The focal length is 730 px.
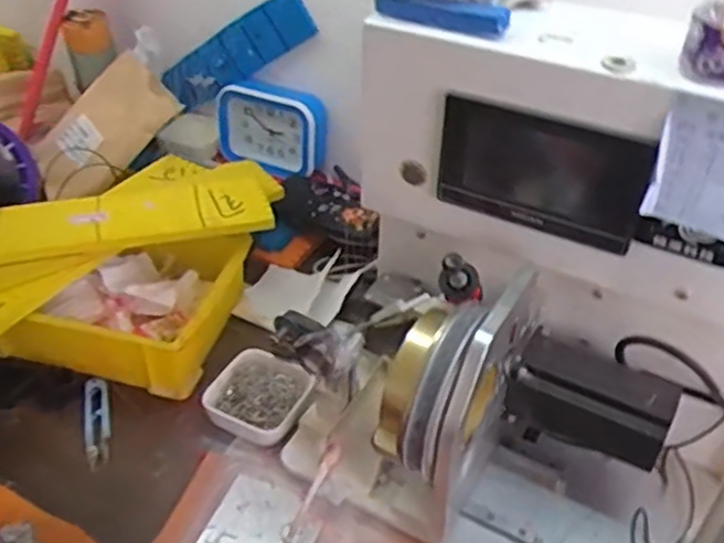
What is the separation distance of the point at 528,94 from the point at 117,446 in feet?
1.509

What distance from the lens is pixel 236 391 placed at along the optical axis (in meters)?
0.644

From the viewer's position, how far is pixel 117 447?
0.629 meters

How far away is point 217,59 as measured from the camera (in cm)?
91.4

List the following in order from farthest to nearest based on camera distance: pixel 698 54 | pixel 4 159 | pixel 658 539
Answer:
pixel 4 159 > pixel 658 539 > pixel 698 54

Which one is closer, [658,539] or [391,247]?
[658,539]

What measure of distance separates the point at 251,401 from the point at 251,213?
0.192 metres

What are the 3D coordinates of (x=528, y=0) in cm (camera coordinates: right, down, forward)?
(11.4, -18.6, 50.2)

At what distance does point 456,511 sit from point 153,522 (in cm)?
23.6

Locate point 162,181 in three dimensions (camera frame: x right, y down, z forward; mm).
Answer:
(-219, -99, 795)

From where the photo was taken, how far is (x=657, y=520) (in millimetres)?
564

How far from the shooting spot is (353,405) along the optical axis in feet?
2.000

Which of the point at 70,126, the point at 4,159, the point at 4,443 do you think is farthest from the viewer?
the point at 70,126

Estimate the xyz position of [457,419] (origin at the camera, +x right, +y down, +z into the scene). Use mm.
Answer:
(60, 93, 459)

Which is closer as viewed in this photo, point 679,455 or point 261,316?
point 679,455

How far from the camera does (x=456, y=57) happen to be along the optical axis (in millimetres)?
551

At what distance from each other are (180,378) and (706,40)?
0.487 meters

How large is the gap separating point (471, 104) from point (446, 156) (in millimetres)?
40

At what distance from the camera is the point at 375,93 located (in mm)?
543

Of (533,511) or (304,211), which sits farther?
(304,211)

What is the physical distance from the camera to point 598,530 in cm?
55.9

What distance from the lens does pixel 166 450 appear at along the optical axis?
0.612 m

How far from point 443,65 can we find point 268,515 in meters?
0.374
